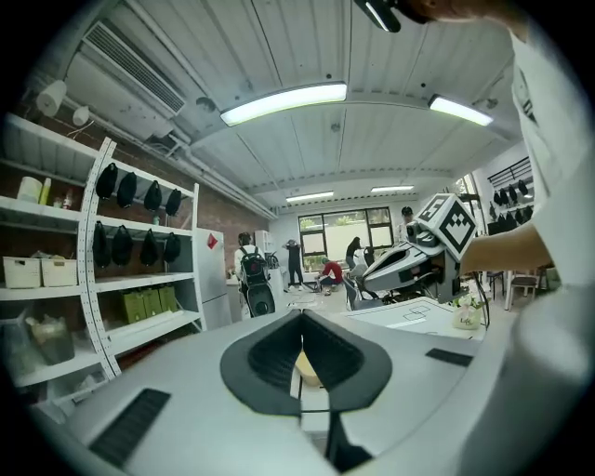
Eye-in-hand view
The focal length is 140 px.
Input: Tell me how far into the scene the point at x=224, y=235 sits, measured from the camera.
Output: ~2.81 m
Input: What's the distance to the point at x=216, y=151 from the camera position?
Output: ~1.95 m
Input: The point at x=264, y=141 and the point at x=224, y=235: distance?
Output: ~2.01 m
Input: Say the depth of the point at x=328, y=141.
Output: ~2.08 m
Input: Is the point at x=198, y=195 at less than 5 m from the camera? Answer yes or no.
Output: yes
